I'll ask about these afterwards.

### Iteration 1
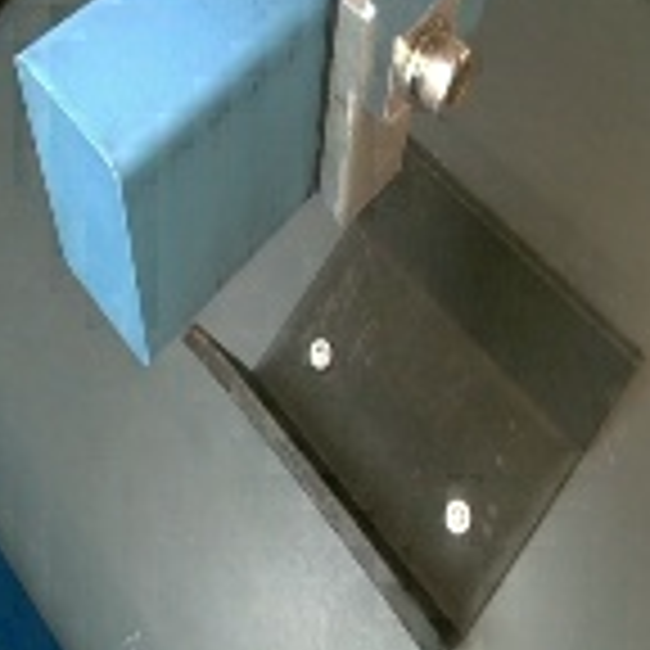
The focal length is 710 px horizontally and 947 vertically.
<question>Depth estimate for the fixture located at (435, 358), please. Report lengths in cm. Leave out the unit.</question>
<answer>30.4</answer>
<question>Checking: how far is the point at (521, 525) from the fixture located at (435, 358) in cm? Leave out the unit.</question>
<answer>5.9</answer>
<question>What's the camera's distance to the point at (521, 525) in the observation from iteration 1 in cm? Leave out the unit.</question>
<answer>28.4</answer>

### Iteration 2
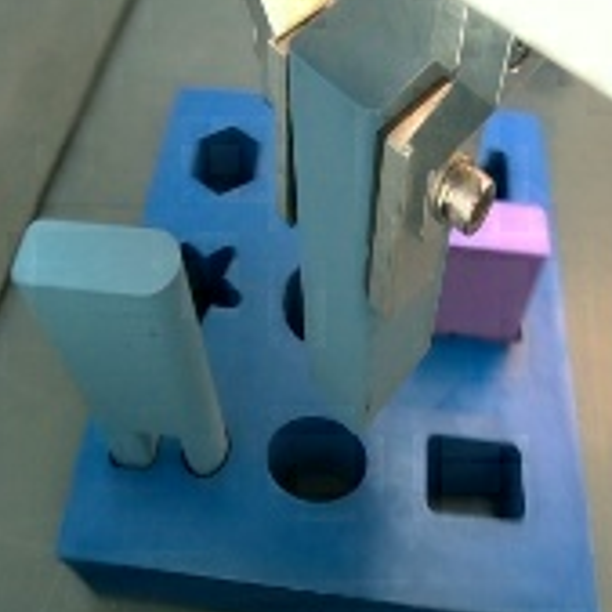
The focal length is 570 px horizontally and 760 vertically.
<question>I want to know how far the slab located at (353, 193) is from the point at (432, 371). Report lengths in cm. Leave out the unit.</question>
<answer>15.7</answer>
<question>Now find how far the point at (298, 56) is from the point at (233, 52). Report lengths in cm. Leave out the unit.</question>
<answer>36.5</answer>
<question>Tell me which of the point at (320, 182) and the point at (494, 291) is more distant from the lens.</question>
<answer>point at (494, 291)</answer>
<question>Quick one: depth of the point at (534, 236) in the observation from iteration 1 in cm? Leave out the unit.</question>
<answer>31.1</answer>
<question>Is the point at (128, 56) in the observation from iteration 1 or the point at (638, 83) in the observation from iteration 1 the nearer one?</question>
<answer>point at (128, 56) in the observation from iteration 1</answer>
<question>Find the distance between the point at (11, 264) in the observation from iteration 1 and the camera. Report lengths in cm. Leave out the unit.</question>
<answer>37.3</answer>
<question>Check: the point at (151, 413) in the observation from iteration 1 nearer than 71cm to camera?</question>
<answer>yep</answer>
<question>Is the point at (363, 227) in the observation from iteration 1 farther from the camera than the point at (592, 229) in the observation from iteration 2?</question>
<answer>nope</answer>
